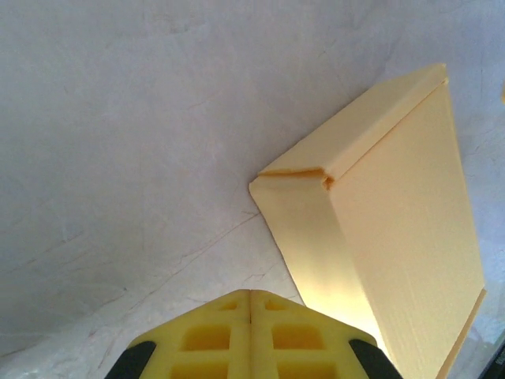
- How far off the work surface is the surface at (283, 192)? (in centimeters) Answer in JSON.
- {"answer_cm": 2.2}
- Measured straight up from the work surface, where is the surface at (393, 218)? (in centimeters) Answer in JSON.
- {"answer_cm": 4.2}
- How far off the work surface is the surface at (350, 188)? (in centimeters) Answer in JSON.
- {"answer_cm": 4.1}
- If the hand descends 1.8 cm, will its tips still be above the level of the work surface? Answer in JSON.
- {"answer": true}
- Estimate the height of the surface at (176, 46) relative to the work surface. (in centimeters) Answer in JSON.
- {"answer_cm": 0.0}
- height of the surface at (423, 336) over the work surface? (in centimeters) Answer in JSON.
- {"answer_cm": 4.2}
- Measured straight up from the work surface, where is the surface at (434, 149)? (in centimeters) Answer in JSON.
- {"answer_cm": 4.2}
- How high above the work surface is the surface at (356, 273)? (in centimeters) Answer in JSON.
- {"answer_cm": 4.1}
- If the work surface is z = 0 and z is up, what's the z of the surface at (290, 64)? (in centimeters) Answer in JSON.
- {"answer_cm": 0.0}
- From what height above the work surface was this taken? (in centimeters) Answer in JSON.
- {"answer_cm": 11.0}
